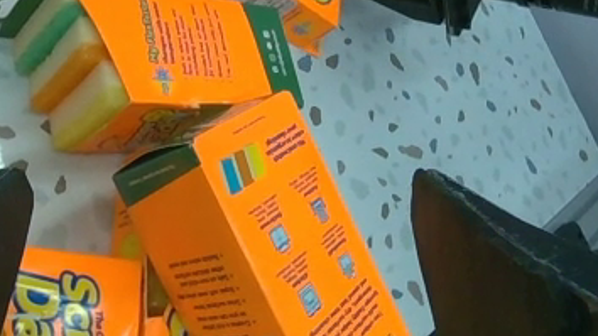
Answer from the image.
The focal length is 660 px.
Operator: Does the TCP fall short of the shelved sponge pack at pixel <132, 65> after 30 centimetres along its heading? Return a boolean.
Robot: false
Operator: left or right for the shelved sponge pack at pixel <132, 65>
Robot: left
